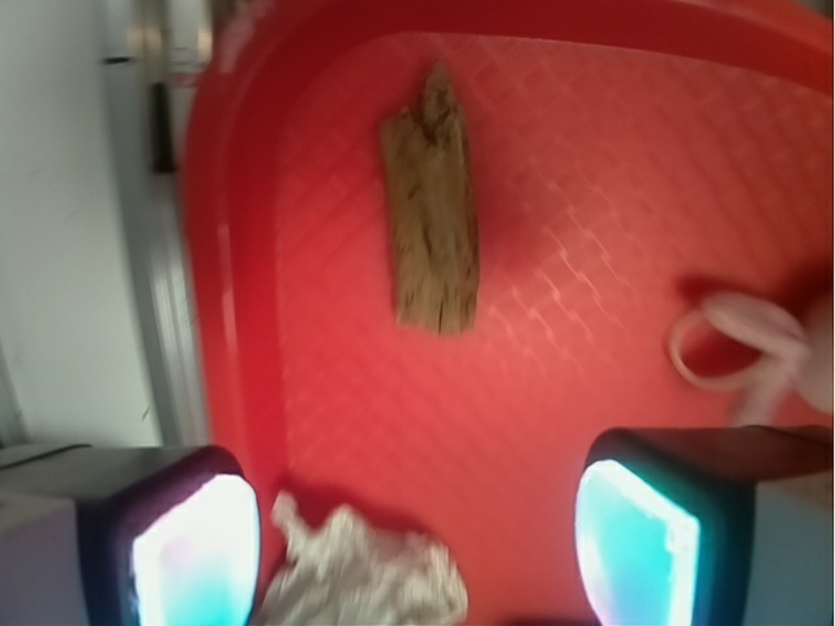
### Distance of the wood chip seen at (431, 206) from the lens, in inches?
~4.4 inches

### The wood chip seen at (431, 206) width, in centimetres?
~2.3 centimetres

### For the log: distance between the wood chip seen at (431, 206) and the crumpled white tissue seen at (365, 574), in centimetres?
~12.0 centimetres

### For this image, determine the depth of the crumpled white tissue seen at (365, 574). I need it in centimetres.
~14.1 centimetres

